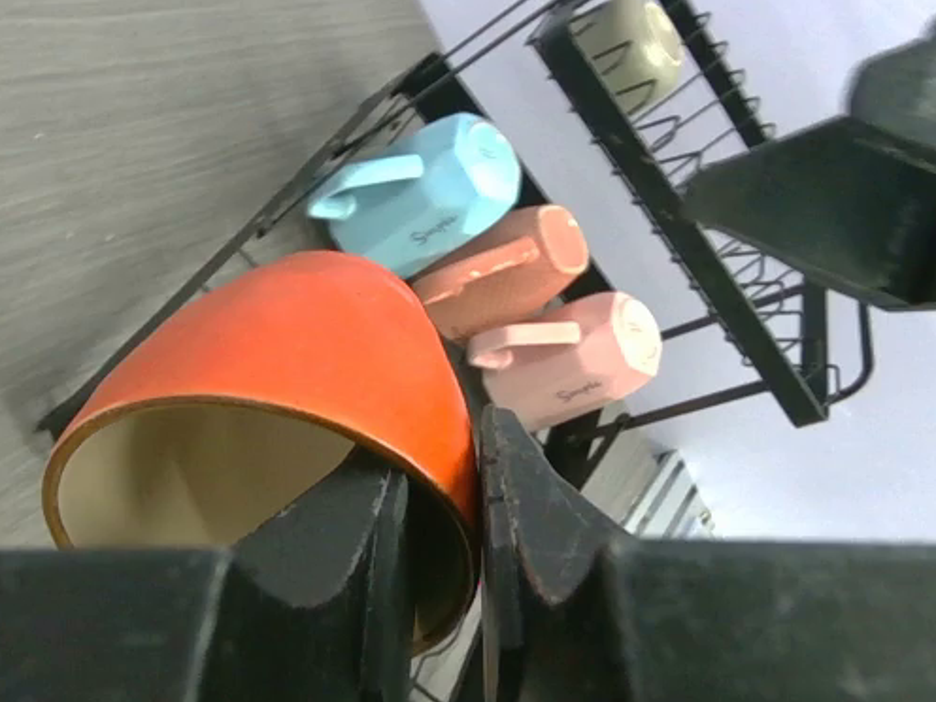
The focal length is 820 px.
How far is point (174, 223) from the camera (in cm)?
47.7
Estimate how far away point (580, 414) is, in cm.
58.9
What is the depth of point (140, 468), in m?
0.13
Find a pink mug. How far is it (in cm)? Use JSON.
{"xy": [567, 363], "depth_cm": 55.8}
